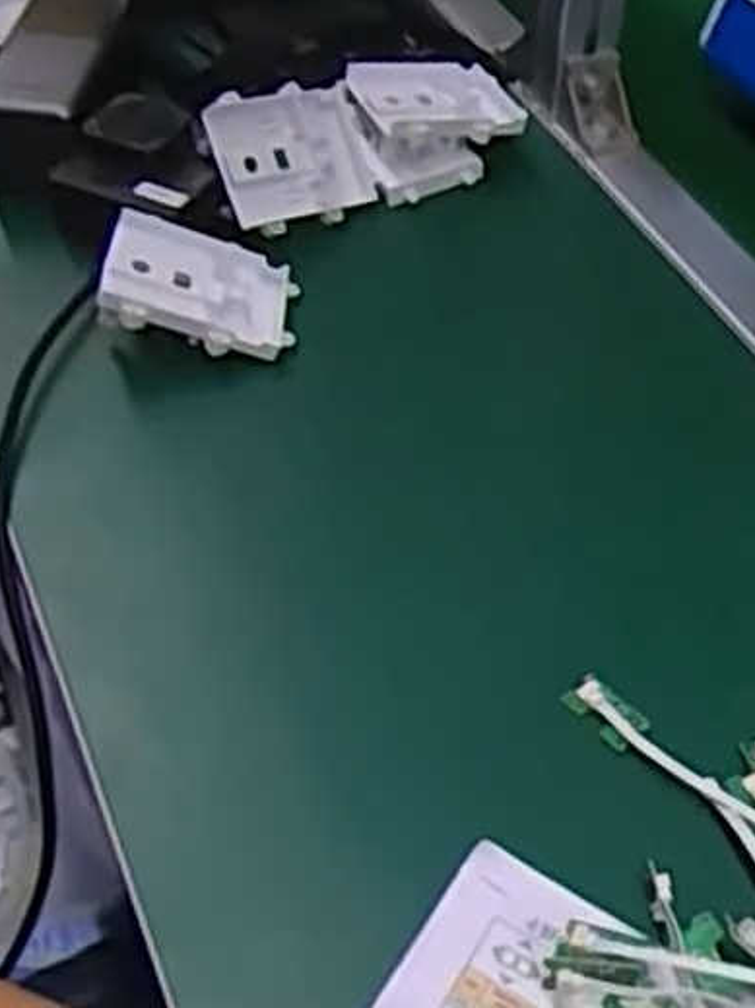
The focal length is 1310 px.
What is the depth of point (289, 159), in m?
0.640
